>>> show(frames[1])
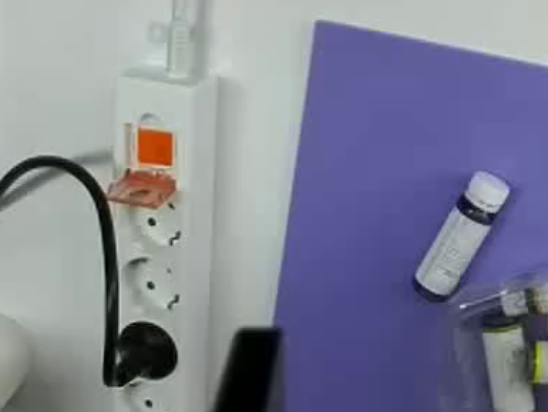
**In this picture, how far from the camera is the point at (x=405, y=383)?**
25.8 in

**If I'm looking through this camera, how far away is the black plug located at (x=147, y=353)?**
25.7 in

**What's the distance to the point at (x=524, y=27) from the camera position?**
22.1 in

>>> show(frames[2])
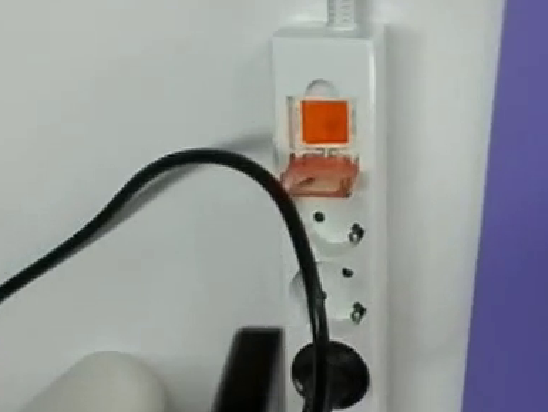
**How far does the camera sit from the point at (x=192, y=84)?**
20.8 in

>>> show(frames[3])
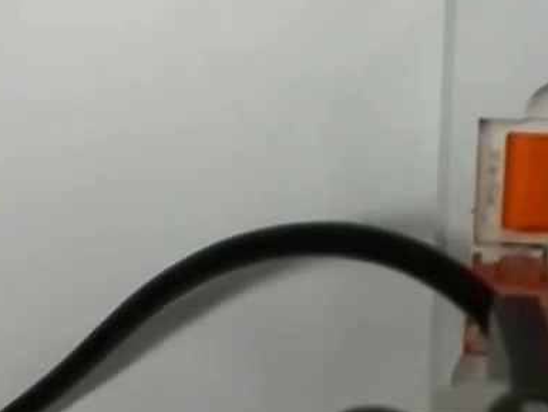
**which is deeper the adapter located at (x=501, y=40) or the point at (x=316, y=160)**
the point at (x=316, y=160)

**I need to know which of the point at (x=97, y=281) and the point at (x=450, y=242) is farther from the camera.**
the point at (x=97, y=281)

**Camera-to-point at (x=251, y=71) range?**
9.9 in

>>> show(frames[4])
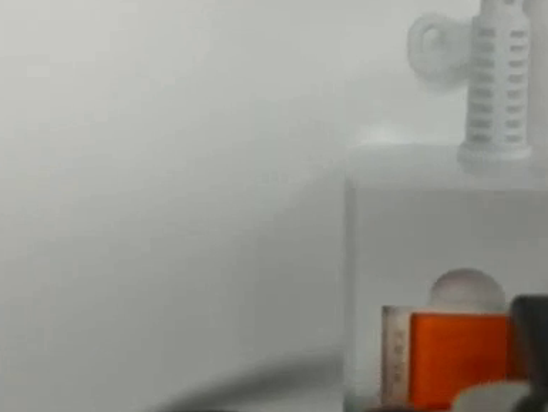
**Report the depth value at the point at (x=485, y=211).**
7.7 in

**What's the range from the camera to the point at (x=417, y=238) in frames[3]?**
9.9 in

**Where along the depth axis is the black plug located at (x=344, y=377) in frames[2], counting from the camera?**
20.7 in

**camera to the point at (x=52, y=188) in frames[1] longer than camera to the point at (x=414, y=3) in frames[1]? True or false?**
true

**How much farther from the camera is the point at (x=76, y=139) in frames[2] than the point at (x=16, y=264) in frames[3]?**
11.0 in

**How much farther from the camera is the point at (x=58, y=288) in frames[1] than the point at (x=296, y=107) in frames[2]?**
8.9 in

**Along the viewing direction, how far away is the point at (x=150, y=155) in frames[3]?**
10.3 in

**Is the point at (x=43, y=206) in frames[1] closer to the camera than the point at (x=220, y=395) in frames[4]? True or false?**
false

